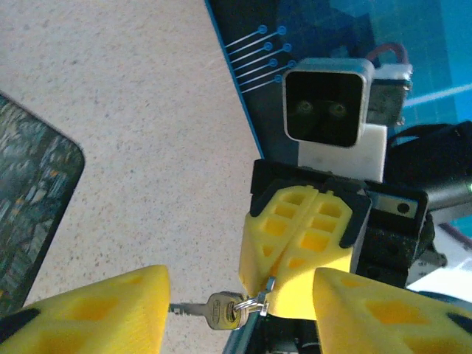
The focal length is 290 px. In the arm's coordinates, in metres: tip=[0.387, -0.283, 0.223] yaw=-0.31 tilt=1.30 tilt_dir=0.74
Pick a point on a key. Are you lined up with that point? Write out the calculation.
Key: at (223, 310)
Going straight down, the gripper lands at: (32, 299)
Offset right in the picture ≈ 0.019 m
Offset up in the picture ≈ -0.007 m
Picture right, in the arm's axes = (cos(yaw), sin(yaw)) = (cos(-0.31), sin(-0.31)) = (0.952, -0.305)
Picture up, in the arm's axes = (-sin(yaw), cos(yaw)) = (0.305, 0.952)
Move = offset right · picture right + offset up · picture up = 0.019 · (0.952, -0.305) + (-0.007) · (0.305, 0.952) = (0.016, -0.012) m
Target = tip + move = (0.387, -0.283) + (0.016, -0.012) = (0.403, -0.295) m
Length of the move = √(0.016² + (-0.012)²) = 0.02000 m
Lined up (within 0.02 m)? 0.02000 ≥ 0.02, so no
